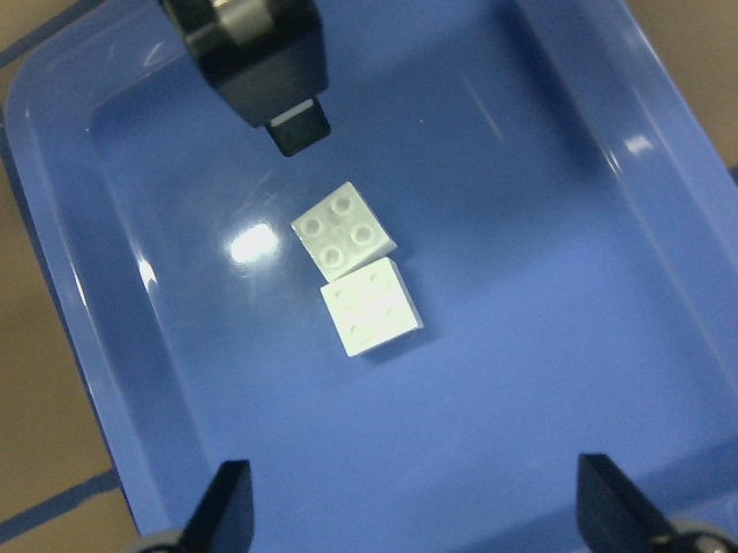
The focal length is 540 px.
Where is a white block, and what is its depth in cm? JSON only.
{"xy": [373, 310], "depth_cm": 21.8}
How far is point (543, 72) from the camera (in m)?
0.233
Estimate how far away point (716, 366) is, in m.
0.207
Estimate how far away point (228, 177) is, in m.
0.262
